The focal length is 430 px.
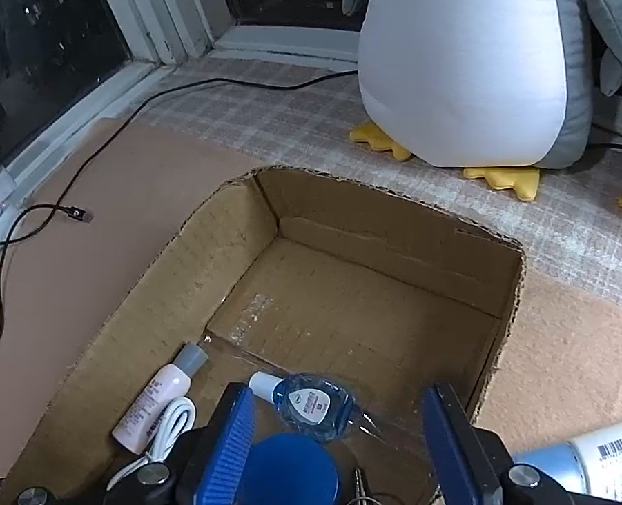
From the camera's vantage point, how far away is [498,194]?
27.7 centimetres

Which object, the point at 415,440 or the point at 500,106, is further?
the point at 500,106

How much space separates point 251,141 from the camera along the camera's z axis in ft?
1.242

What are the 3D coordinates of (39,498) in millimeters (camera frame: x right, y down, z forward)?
(-56, 48, 62)

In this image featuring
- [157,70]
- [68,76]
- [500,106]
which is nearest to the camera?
[500,106]

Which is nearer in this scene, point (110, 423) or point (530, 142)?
point (110, 423)

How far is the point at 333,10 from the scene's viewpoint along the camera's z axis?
0.436 meters

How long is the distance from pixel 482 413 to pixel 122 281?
26.4 cm

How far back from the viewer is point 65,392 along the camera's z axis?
181 mm

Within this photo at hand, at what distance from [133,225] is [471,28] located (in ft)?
0.970

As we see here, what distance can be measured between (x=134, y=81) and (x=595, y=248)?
0.575 meters

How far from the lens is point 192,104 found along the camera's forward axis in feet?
1.504

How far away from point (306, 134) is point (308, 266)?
0.154 metres

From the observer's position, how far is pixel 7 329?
30.8 centimetres

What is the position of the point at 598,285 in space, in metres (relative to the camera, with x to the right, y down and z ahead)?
(0.174, 0.018, 0.216)

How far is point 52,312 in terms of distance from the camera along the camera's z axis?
304 millimetres

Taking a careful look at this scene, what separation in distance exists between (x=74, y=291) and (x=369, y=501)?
27.7 cm

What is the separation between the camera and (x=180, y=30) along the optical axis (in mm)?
513

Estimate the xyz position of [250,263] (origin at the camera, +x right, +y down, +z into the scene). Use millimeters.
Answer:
(-39, 7, 272)

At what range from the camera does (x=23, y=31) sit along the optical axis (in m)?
0.394

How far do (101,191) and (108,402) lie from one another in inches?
10.06

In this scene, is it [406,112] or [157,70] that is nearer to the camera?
[406,112]

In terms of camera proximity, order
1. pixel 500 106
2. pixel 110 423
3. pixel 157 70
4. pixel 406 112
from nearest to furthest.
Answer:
1. pixel 110 423
2. pixel 500 106
3. pixel 406 112
4. pixel 157 70
